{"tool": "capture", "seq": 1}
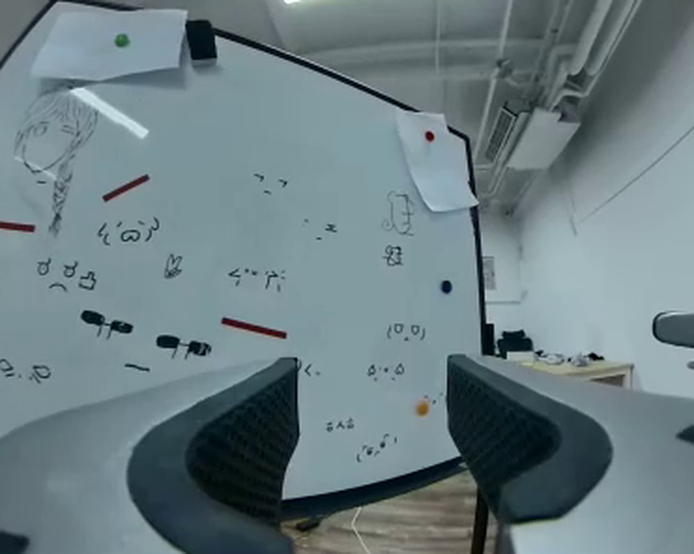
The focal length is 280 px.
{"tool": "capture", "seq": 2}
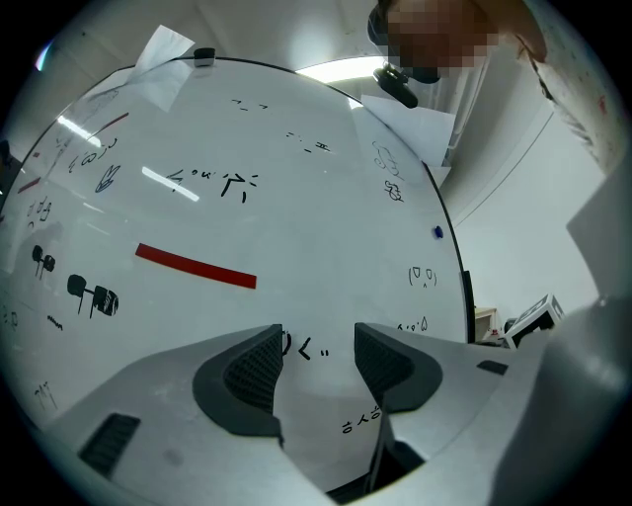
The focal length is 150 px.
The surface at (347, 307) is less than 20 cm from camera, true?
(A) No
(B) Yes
B
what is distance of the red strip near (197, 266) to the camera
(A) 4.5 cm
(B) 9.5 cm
B
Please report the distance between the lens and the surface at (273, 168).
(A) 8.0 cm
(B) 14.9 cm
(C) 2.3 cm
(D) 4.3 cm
B
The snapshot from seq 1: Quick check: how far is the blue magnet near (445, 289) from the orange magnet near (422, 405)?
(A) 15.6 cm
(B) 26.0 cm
B
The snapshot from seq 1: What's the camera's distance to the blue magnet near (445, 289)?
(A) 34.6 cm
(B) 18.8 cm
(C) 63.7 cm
C
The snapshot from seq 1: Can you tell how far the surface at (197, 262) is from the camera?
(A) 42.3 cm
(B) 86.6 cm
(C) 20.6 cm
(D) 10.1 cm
A
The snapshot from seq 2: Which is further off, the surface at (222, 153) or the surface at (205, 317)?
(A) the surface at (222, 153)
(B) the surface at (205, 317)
A
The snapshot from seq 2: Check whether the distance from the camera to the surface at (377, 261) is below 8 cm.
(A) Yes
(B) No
B
